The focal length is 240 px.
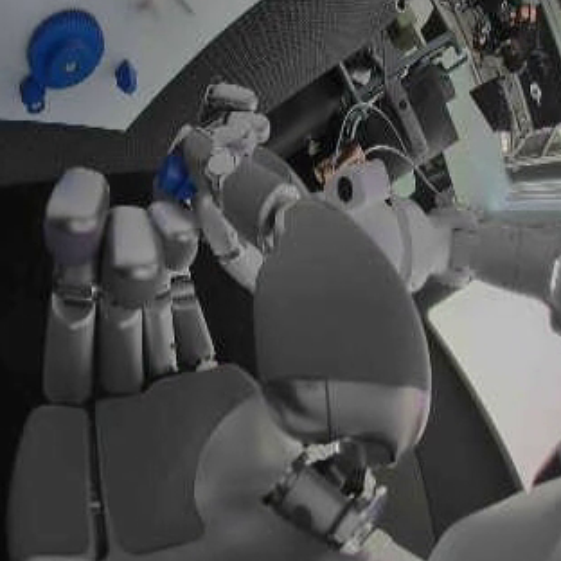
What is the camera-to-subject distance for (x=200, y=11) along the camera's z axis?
160 millimetres

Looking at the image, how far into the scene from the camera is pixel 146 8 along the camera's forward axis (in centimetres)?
12.0

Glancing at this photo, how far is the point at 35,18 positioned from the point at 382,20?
2.070 feet

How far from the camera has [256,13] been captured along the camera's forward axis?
8.45 inches

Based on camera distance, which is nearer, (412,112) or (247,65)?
(247,65)

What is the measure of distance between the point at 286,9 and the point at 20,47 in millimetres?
303

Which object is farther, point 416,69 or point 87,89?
point 416,69

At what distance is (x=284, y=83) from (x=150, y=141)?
1.074 ft

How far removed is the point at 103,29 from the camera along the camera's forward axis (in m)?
0.109

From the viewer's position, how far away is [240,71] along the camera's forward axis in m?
0.323

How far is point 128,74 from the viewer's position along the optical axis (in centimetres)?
15.6

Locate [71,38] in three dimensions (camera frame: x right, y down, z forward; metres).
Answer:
(-0.135, -0.129, 0.085)

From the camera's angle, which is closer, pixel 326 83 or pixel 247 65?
pixel 247 65

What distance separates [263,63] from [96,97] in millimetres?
282

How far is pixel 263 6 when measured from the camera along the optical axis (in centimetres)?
20.8

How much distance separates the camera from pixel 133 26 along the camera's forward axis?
0.127 m

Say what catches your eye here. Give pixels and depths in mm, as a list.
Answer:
- blue gear [65, 49]: 85 mm

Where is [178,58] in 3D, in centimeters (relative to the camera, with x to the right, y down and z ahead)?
(-10.5, -19.8, 20.5)
